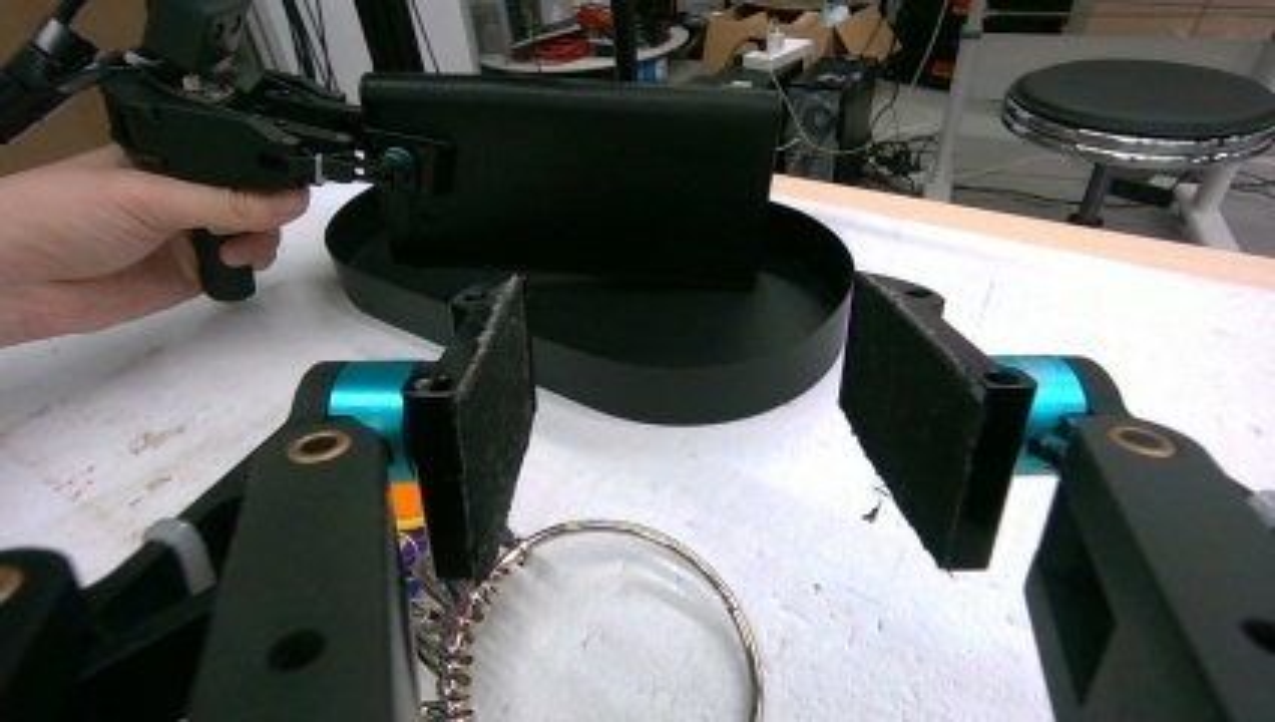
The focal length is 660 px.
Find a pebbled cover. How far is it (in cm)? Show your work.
Position in the image: (608, 172)
Endpoints: (426, 170), (769, 189)
Size in the image = √((769 - 426)² + (189 - 170)²) = 344 px
Physical size ≈ 16.0 cm
Distance from the camera = focal length · physical size / size in the image = 660 · 16.0 / 344 = 30.7 cm
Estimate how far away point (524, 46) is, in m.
2.88
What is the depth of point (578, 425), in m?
0.27
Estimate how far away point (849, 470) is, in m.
0.24
